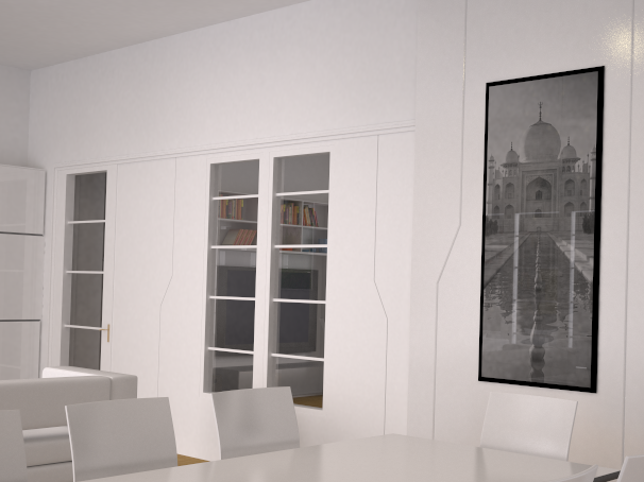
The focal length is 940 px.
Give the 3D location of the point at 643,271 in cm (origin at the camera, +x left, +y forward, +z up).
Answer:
(-168, 481, -16)

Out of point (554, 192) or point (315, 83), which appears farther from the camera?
point (315, 83)

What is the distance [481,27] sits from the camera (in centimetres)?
565

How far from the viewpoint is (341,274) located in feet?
21.7

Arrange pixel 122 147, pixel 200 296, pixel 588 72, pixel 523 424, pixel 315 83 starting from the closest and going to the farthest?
pixel 523 424
pixel 588 72
pixel 315 83
pixel 200 296
pixel 122 147

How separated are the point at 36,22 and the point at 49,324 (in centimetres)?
292

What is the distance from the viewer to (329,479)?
3.38m

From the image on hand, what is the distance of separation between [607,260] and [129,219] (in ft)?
15.7

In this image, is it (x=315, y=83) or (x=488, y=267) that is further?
(x=315, y=83)

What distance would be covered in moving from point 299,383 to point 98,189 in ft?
12.6

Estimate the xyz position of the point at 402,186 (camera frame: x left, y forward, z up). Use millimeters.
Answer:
(-534, 6248, 363)

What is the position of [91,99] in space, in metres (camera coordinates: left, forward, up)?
(2.12, 9.03, 1.31)

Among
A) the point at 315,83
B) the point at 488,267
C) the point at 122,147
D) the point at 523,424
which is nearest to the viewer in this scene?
the point at 523,424

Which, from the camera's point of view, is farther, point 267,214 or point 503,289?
point 267,214

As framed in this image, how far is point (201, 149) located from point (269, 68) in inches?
37.0

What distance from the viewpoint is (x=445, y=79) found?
5.83 m

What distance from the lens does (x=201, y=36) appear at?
789 centimetres

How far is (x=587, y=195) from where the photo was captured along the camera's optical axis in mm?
5053

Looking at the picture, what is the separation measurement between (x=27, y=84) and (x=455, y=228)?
5784mm

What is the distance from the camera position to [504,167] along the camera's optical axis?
545cm

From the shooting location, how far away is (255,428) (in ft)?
14.3

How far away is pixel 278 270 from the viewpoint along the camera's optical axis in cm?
714

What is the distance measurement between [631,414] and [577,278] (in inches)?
30.9
